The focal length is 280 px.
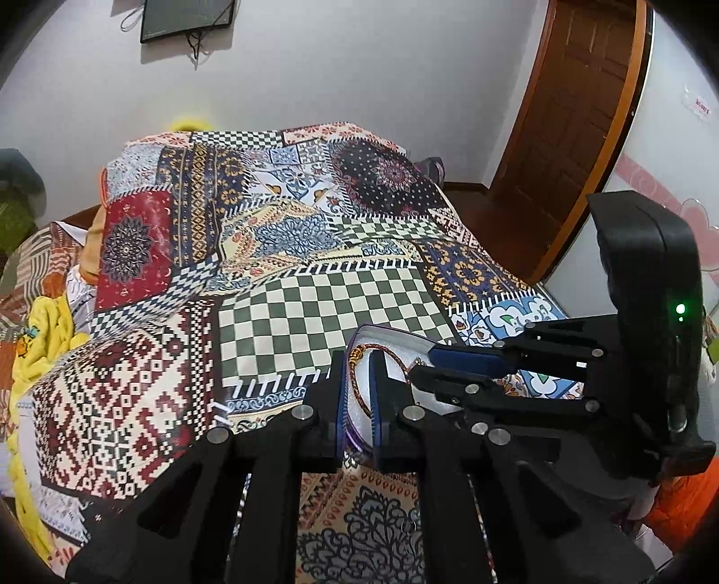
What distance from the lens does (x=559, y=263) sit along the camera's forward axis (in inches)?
40.09

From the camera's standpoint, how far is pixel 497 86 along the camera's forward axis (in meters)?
1.308

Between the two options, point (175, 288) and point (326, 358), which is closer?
point (326, 358)

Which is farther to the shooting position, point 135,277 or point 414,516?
point 135,277

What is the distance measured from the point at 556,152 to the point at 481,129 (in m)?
0.562

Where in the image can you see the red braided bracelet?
(357,382)

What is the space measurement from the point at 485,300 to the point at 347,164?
1.517ft

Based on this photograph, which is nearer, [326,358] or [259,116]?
[326,358]

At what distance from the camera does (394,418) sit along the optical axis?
78 mm

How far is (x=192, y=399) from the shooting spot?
165mm

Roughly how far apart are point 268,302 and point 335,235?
170mm

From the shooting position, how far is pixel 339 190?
541mm

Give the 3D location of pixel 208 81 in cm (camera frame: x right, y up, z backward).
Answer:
(-65.1, 89.0, -79.4)

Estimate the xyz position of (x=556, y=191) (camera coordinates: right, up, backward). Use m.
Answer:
(1.242, 0.626, -1.351)

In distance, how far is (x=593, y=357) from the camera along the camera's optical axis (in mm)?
101

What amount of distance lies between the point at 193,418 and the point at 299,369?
0.300ft

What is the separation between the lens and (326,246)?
349 millimetres

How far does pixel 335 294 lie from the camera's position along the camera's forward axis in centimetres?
25.1
